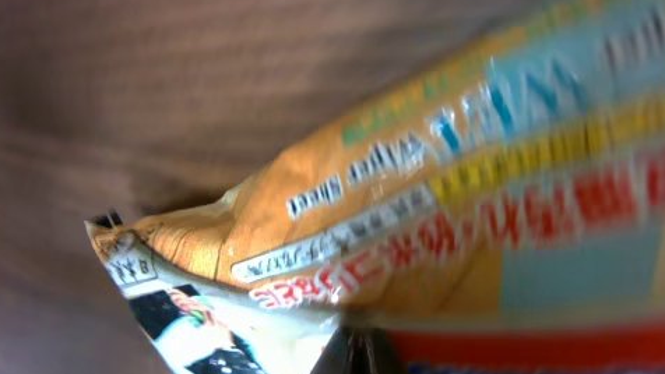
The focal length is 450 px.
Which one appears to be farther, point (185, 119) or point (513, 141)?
point (185, 119)

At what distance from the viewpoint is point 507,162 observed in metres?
0.088

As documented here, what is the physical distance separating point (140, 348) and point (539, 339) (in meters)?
0.156

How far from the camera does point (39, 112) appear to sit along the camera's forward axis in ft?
0.525

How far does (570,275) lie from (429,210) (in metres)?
0.031

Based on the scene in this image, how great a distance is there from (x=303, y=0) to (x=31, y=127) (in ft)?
0.396

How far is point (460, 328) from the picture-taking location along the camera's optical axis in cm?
10.0

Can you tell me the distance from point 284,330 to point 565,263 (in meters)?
0.071

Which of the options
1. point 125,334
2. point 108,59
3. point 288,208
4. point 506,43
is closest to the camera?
point 506,43

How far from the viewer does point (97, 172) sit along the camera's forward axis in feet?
0.517

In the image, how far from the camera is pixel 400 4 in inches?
3.61

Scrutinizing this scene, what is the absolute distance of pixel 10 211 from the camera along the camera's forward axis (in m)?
0.194

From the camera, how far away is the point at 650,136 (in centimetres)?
7.6

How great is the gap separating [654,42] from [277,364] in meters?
0.115

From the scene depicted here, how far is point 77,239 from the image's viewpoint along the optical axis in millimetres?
178

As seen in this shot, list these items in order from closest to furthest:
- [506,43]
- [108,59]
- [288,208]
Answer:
[506,43]
[288,208]
[108,59]

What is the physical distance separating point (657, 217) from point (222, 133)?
10.3 cm

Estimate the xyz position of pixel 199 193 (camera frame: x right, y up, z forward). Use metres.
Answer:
(-0.040, -0.002, 0.138)

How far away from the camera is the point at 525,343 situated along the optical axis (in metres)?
0.095

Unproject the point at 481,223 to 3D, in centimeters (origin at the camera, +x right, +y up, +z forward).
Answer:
(3.1, -0.8, 9.3)

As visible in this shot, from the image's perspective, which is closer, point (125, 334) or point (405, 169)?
point (405, 169)

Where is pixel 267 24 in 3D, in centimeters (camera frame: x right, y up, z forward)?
(-1.5, 3.8, 10.7)

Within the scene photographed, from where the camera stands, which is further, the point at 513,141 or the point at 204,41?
the point at 204,41
